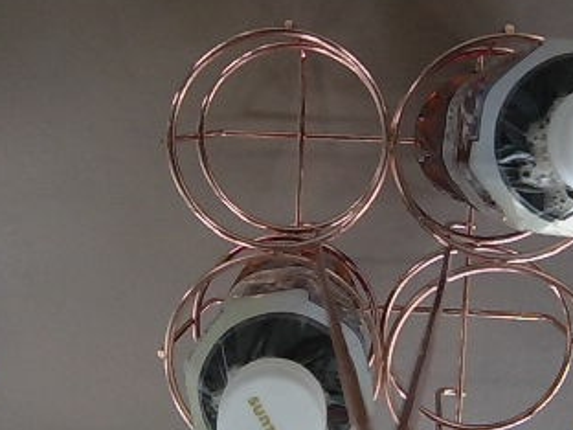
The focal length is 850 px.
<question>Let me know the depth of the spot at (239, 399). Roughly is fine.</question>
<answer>About 10 in</answer>
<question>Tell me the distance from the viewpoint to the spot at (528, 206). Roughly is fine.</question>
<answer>About 10 in</answer>
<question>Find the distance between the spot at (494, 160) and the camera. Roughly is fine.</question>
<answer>About 10 in</answer>
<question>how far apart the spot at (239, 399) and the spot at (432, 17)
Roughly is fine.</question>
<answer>About 10 in</answer>
